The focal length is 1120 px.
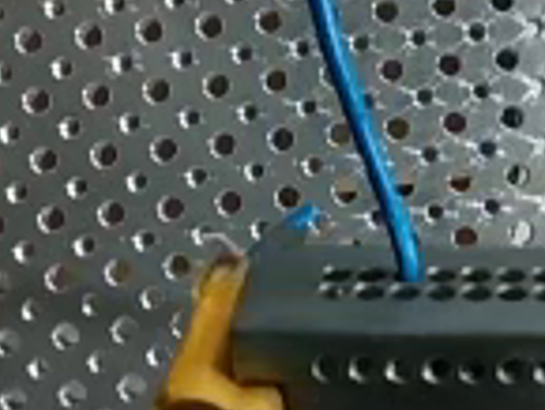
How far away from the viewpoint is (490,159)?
383 millimetres

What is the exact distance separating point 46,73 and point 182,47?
0.151 feet

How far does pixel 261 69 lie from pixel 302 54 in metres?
0.015

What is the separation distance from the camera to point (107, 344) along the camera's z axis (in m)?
0.399

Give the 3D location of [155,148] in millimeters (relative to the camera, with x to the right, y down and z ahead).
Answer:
(-39, -19, 397)

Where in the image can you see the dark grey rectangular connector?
(430, 314)

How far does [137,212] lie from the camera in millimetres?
395

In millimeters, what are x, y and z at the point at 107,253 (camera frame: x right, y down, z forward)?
(-56, 17, 397)

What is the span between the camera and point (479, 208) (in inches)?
15.11

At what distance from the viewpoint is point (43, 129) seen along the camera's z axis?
398 millimetres

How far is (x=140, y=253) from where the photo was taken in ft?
1.299

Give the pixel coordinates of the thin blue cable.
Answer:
(340, 54)

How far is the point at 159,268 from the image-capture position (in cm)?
39.6

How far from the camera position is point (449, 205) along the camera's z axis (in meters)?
0.385

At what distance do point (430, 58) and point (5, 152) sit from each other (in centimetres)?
14.7
